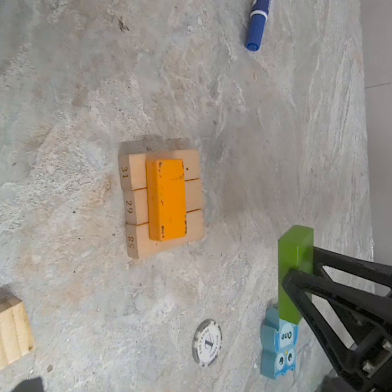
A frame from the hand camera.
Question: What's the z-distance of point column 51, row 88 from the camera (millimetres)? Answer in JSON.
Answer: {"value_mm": 234}

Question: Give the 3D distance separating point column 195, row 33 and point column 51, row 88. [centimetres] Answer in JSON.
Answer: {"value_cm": 15.7}

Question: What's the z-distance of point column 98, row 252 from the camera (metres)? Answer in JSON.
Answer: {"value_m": 0.261}

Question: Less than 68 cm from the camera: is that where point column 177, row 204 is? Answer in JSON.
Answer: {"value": true}

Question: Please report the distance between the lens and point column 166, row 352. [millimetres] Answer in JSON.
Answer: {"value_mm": 311}

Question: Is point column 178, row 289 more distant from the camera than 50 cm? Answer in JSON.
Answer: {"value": false}

